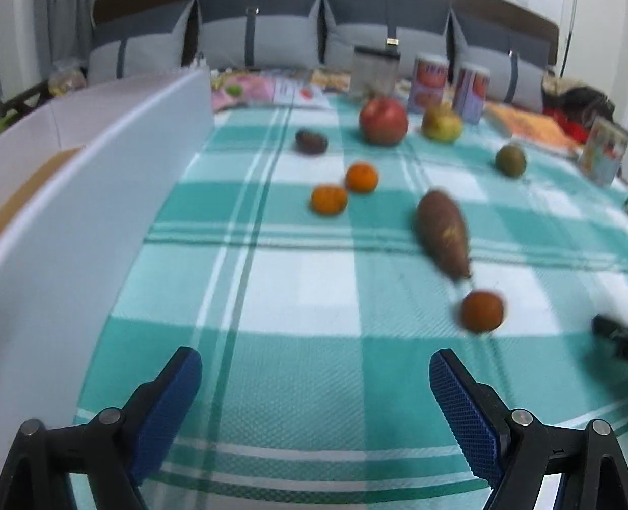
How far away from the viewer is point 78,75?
0.984 metres

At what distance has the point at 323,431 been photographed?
143 millimetres

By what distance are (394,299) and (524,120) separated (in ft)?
2.056

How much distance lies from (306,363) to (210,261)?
111 millimetres

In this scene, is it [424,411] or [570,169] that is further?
[570,169]

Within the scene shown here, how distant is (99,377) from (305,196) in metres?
0.234

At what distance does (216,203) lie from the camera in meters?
0.286

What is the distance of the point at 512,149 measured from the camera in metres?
0.356

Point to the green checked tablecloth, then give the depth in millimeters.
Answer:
(297, 315), 198 millimeters

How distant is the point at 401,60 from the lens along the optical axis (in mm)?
1117

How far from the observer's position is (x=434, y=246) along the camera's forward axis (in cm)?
23.2

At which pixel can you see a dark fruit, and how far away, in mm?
[311, 141], 354 mm

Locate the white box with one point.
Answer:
(63,193)

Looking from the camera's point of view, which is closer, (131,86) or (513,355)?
(513,355)

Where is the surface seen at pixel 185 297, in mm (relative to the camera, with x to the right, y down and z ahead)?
(-89, 29, 204)

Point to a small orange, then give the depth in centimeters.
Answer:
(482, 311), 17.9 centimeters

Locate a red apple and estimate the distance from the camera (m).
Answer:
[384, 120], 0.364 m

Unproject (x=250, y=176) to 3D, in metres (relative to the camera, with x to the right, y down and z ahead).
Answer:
(-0.068, -0.084, 0.325)

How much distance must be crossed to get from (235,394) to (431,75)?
56.6cm

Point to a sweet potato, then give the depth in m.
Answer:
(443,230), 0.226 m

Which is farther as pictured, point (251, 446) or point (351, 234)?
point (351, 234)

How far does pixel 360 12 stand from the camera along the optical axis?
102.1cm

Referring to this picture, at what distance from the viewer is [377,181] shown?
0.991ft
